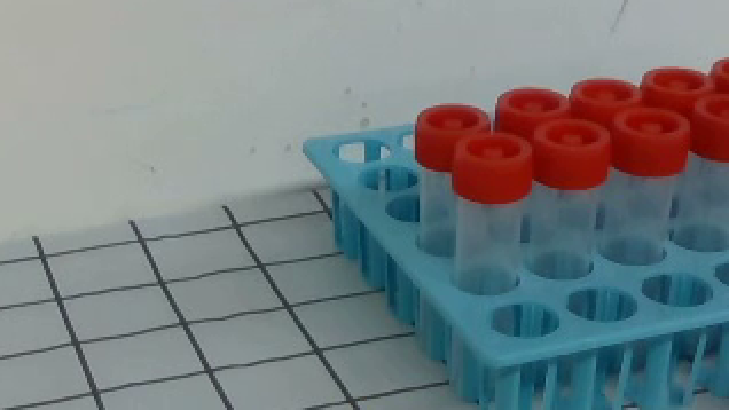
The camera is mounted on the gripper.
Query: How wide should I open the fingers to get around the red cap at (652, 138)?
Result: Something like 1.1in.
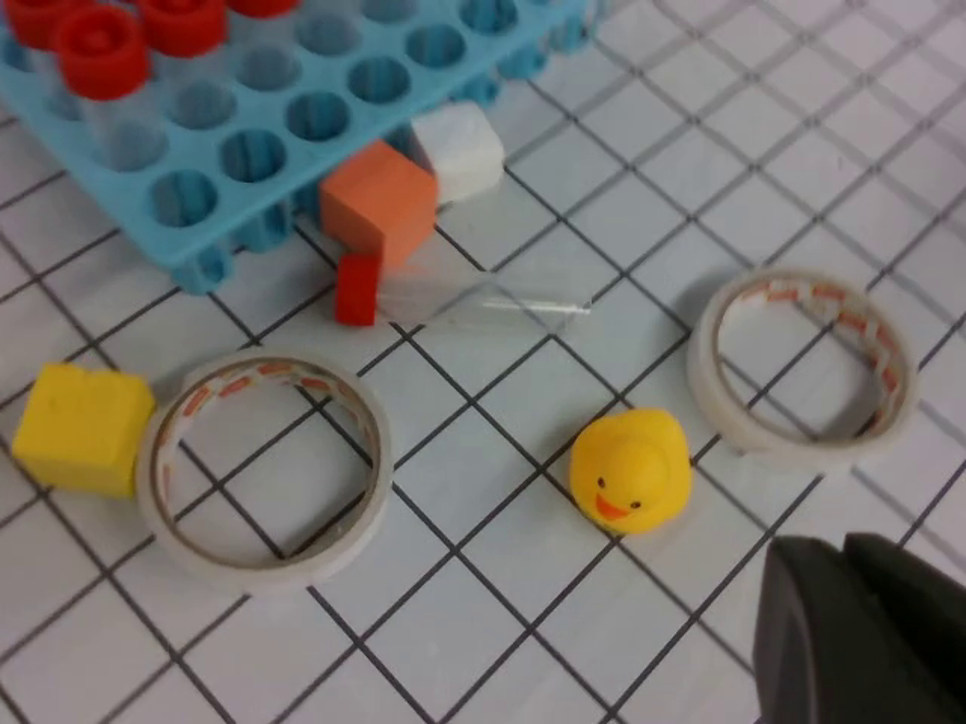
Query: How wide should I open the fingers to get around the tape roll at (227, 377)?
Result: Something like 3.6in.
